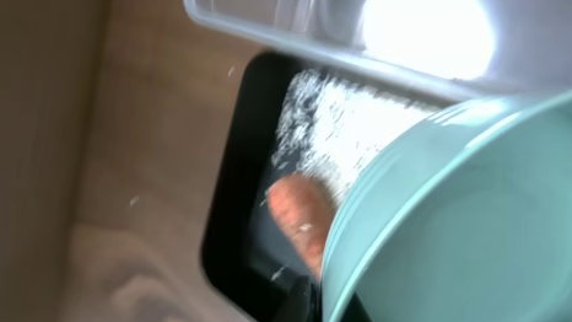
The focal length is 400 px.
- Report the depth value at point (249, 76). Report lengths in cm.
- 28.4 cm
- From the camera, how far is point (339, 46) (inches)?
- 11.0 in
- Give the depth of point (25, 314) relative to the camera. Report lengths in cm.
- 55.1 cm
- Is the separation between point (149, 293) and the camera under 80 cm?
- yes
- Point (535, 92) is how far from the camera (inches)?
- 7.9 in
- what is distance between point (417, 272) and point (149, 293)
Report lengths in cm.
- 38.2 cm
